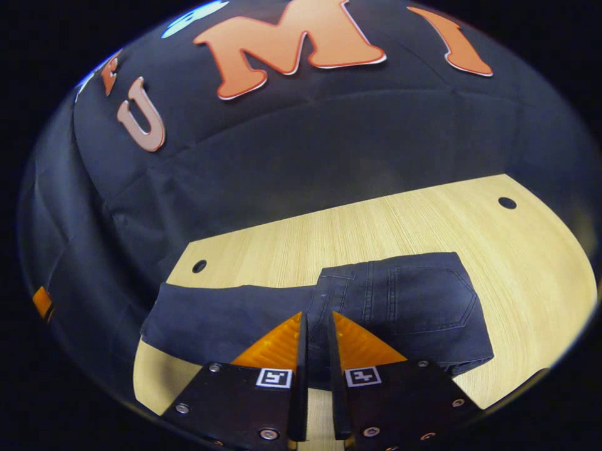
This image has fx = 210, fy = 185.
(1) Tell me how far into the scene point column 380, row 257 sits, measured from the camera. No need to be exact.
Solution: 35 cm.
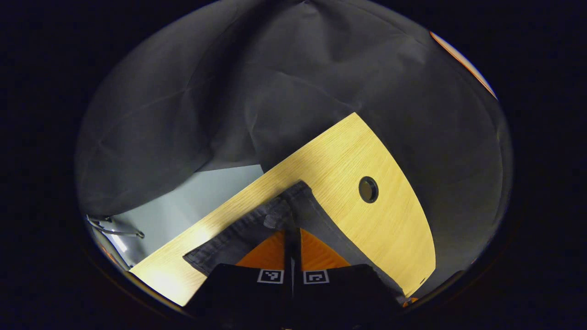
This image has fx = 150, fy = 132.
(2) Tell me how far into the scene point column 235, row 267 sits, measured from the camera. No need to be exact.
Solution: 6 cm.
